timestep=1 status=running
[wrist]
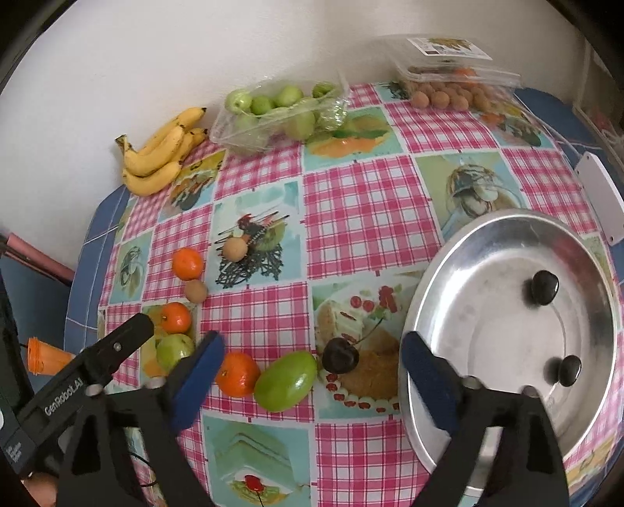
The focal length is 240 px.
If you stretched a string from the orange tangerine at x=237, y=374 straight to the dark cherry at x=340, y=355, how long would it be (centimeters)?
8.3 centimetres
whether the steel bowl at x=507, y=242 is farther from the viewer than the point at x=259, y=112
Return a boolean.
false
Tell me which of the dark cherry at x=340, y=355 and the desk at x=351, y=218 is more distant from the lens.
the desk
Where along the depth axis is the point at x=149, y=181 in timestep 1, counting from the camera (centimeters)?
34.3 centimetres
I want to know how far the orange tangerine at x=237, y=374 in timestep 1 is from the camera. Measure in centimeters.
16.9 centimetres
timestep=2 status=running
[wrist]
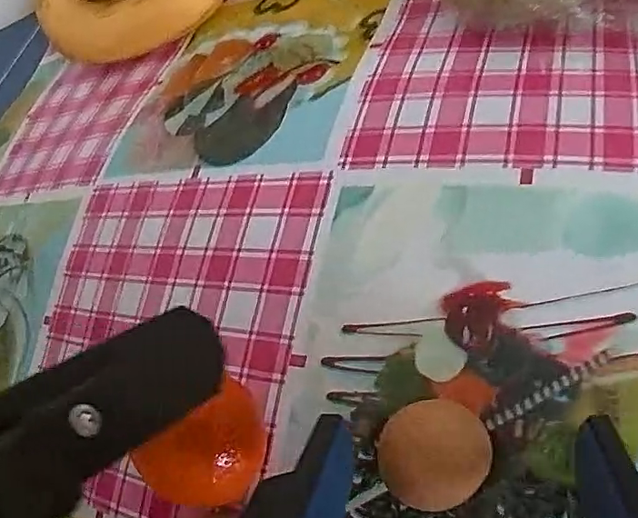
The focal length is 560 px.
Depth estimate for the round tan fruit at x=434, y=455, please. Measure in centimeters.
11.2 centimetres
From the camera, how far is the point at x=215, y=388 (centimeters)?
10.9 centimetres
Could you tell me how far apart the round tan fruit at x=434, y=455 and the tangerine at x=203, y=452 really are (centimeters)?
5.7 centimetres
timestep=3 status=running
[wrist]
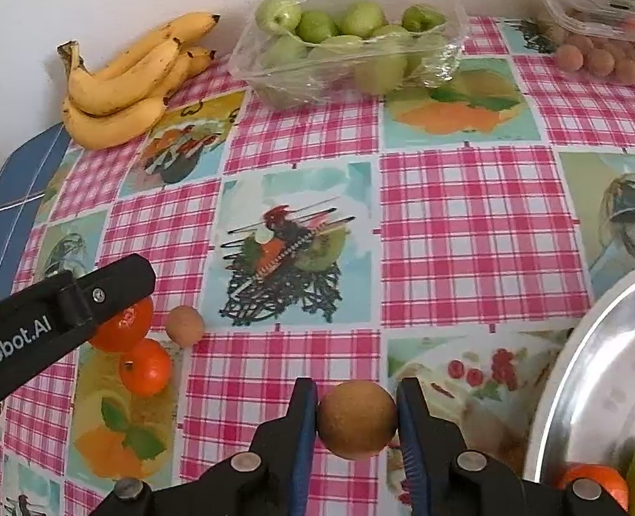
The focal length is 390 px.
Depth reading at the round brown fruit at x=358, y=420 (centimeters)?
10.4 centimetres
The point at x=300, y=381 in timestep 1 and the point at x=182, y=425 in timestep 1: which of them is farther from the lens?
the point at x=300, y=381 in timestep 1
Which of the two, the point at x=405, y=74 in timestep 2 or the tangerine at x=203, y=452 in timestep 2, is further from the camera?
the point at x=405, y=74 in timestep 2
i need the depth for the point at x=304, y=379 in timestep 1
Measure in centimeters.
16.1 centimetres
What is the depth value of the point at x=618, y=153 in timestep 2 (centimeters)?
14.1 centimetres
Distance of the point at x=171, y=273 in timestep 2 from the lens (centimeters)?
19.6 centimetres
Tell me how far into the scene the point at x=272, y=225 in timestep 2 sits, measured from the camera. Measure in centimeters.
18.4 centimetres
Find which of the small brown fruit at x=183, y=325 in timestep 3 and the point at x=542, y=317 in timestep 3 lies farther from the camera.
the small brown fruit at x=183, y=325 in timestep 3
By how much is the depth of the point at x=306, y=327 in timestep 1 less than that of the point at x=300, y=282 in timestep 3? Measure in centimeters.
3.8 centimetres
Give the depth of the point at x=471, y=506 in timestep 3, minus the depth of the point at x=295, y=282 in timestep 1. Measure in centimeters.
-15.5 centimetres
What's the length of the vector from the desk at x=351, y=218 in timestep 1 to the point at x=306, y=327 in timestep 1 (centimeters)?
10.8 centimetres
